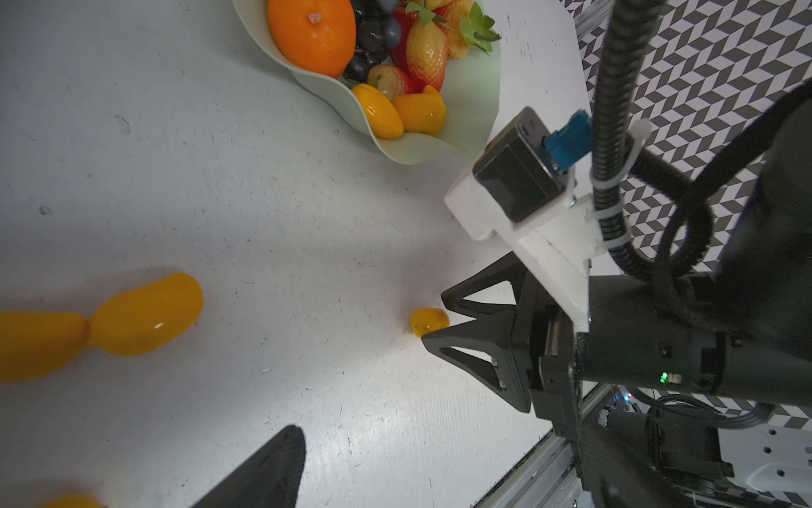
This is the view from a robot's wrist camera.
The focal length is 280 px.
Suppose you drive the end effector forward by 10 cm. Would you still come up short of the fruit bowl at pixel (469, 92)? yes
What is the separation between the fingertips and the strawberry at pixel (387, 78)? around 21.6 cm
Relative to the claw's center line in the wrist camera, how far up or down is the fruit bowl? up 10.6 cm
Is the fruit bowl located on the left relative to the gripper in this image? no
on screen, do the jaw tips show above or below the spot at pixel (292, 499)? above
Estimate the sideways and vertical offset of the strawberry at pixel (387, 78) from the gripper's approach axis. left 2.9 cm, up 11.1 cm
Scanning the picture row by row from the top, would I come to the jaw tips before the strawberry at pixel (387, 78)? no
